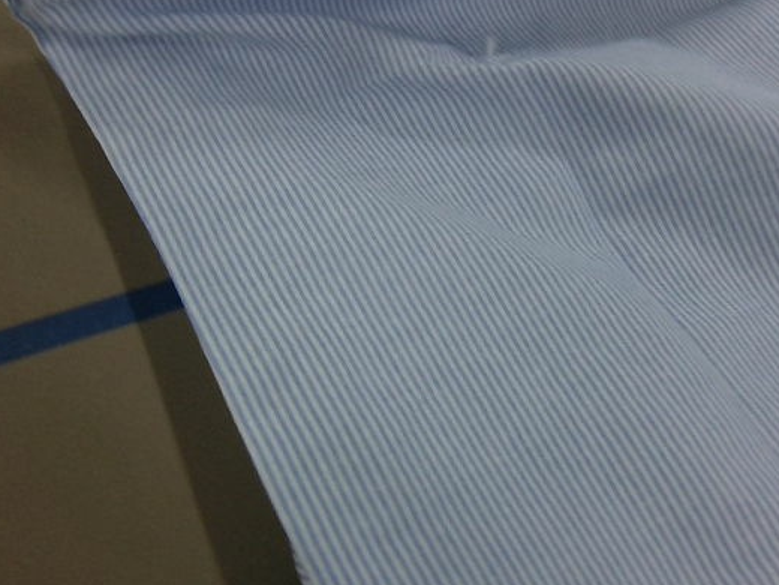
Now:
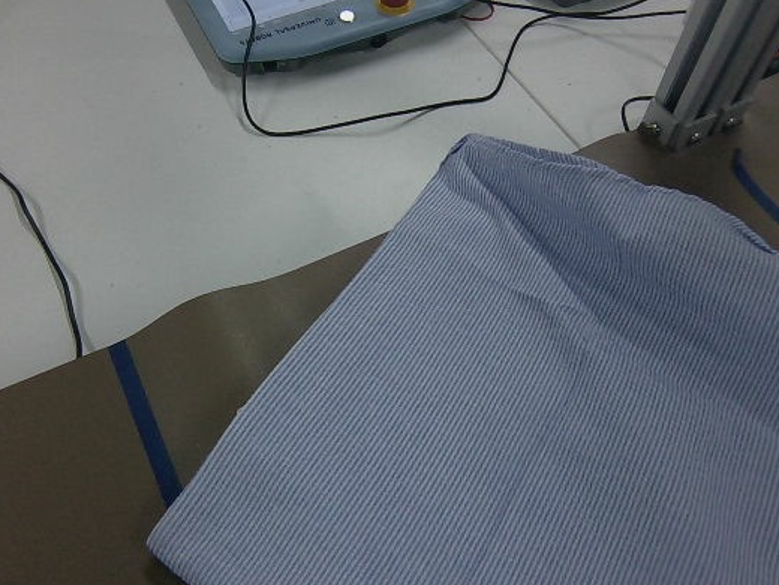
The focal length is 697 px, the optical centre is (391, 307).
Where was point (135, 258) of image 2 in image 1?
out of view
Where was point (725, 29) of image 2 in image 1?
out of view
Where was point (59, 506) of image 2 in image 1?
out of view
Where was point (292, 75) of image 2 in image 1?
out of view
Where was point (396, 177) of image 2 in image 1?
out of view
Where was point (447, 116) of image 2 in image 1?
out of view
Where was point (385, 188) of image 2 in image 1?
out of view
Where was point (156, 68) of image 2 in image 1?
out of view
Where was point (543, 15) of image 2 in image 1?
out of view
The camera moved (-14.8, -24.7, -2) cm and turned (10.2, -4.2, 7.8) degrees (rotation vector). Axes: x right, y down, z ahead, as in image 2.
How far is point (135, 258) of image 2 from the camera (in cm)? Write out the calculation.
Same point in image 1: out of view, so can't triangulate
Estimated depth ~ 54.3 cm
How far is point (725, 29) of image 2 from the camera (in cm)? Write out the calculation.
Same point in image 1: out of view, so can't triangulate
Estimated depth ~ 38.6 cm
